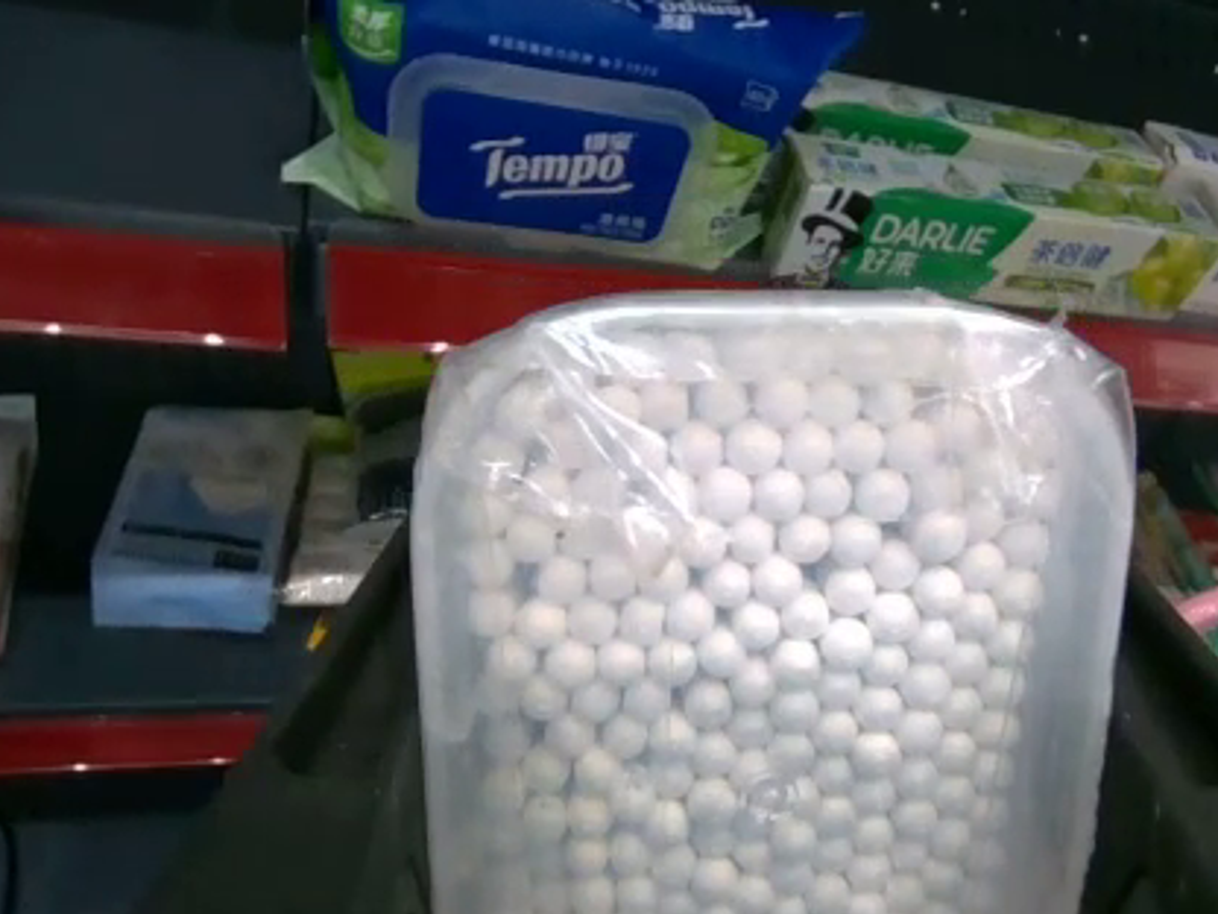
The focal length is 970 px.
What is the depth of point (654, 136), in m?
0.350
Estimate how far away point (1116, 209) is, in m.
0.444
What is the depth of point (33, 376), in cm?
77.0
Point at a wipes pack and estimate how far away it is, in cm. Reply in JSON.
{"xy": [569, 121], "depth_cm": 34.2}
